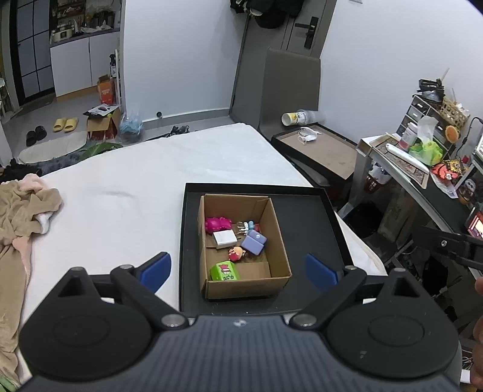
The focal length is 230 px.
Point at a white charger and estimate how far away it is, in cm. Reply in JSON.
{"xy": [225, 238], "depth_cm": 48.5}
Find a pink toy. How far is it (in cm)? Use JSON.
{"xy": [218, 223], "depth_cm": 50.1}
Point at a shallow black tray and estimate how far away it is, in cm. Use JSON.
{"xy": [308, 223], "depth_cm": 59.6}
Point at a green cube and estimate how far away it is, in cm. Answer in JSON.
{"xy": [225, 272], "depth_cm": 40.3}
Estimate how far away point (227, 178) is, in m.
0.674
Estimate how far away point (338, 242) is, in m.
0.561
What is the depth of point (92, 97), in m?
1.859
